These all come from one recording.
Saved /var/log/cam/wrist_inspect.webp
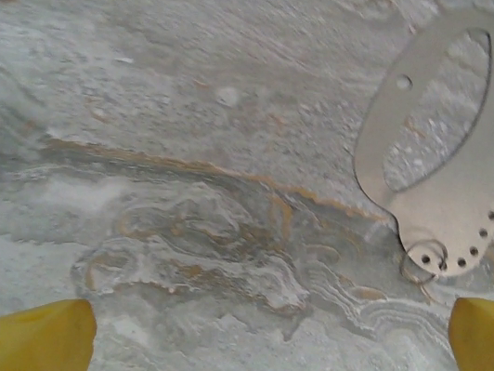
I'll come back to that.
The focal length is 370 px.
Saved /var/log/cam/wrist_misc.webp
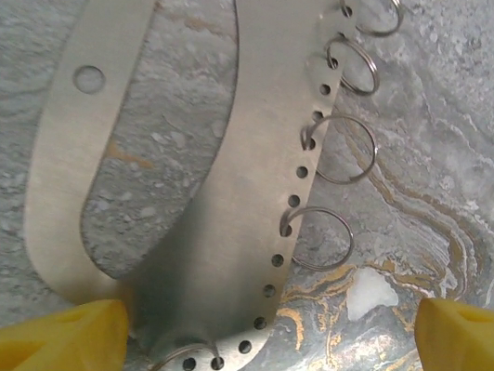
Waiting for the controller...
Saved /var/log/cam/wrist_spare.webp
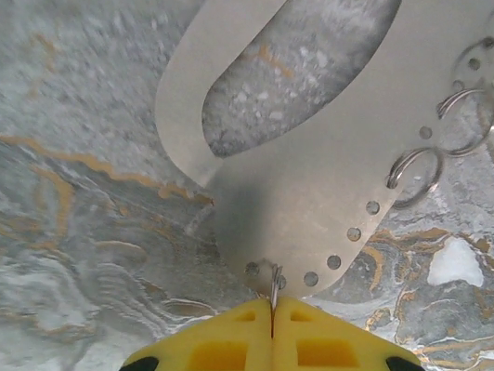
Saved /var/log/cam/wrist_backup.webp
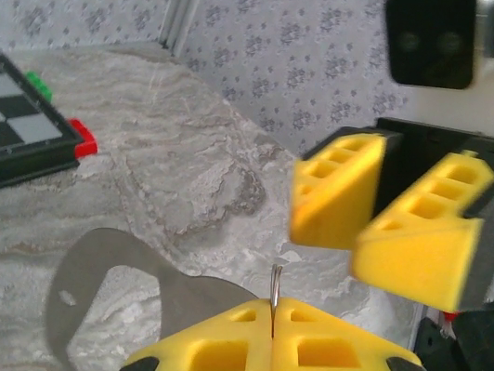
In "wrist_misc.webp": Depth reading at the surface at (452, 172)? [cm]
14.0
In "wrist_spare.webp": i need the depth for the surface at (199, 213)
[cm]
11.8
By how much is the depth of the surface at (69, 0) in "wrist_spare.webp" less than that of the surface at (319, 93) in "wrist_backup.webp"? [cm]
62.1
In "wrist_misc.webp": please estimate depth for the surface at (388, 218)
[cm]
13.2
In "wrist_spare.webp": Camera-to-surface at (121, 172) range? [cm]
11.6
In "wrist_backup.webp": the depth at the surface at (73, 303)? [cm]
34.9
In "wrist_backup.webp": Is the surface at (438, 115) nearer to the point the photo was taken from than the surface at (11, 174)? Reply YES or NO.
YES
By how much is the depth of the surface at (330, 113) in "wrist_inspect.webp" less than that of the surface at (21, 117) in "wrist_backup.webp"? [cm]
24.7
